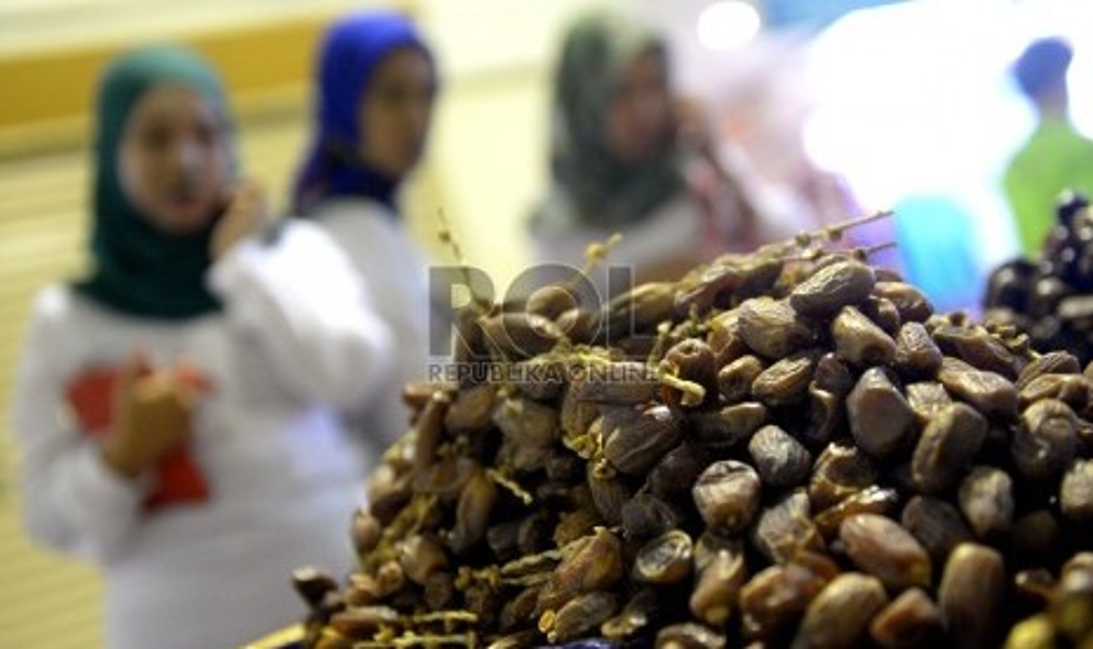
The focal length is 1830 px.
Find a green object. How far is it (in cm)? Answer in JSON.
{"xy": [121, 224], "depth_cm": 257.8}
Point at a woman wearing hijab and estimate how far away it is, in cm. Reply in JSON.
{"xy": [372, 179], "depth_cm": 272.4}
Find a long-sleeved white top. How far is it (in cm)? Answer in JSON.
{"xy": [391, 299], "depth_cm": 256.7}
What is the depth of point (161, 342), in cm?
243.9
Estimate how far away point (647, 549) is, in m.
1.590
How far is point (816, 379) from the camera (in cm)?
160.9
